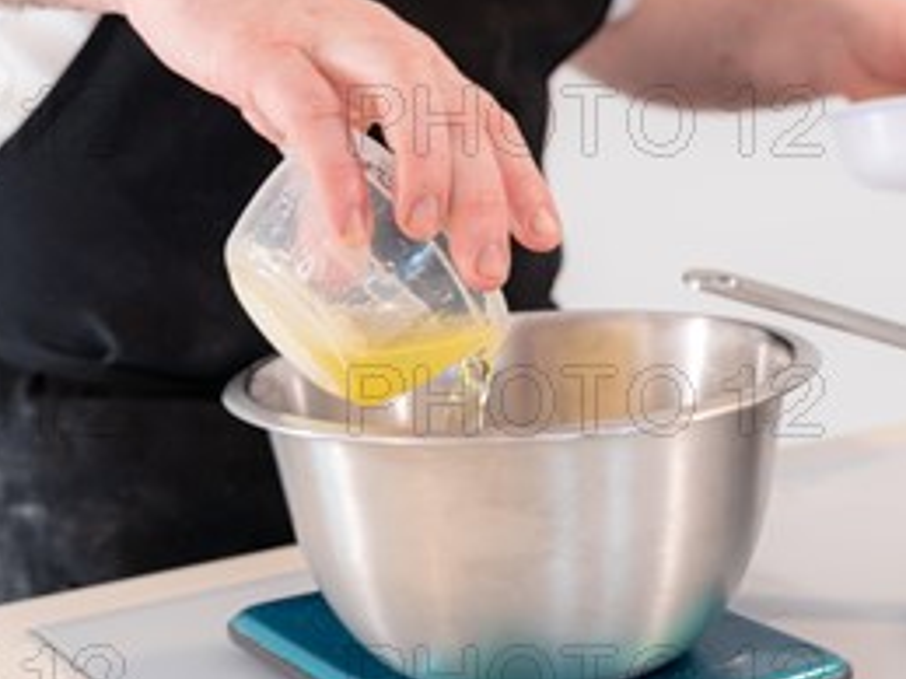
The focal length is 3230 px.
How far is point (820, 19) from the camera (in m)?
1.76
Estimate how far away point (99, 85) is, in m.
1.57
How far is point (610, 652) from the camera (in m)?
1.20
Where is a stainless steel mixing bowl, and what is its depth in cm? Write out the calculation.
Location: (540, 495)
Endpoints: (302, 544), (771, 446)
Apparent span = sqrt((771 - 302)^2 + (544 - 446)^2) = 479 px
Actual span ≈ 17.6 cm
Distance = focal length * actual span / apparent span = 3230 * 17.6 / 479 = 118.7 cm
